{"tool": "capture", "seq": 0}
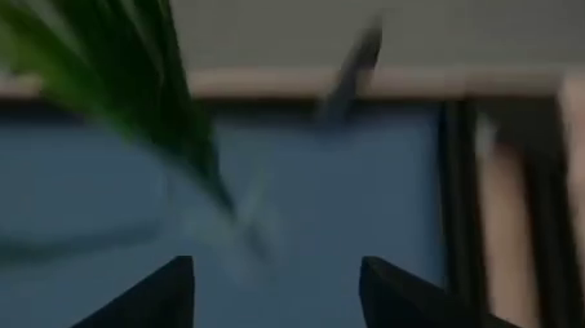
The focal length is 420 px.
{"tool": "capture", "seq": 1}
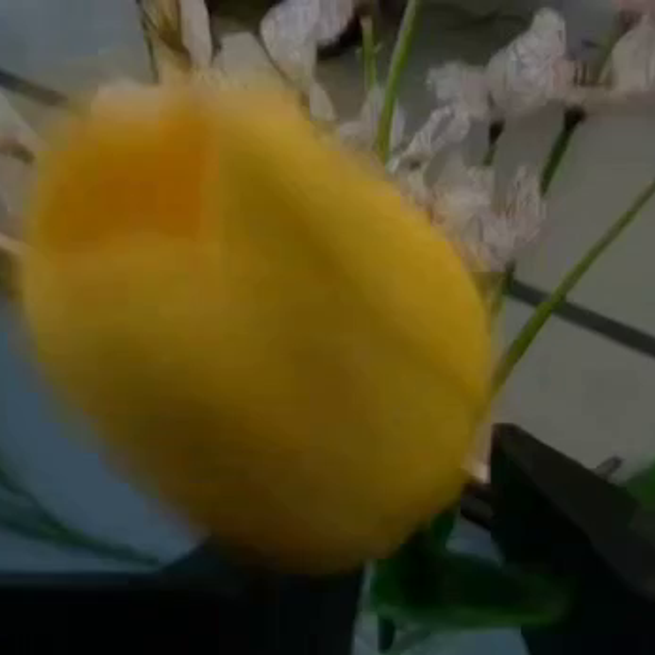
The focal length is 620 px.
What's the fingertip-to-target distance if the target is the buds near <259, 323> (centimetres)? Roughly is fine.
It measures 6 cm.
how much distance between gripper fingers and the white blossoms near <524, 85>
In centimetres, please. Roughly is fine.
It's 7 cm.
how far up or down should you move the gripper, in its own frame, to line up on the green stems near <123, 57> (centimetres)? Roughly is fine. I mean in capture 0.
Estimate: 5 cm up.
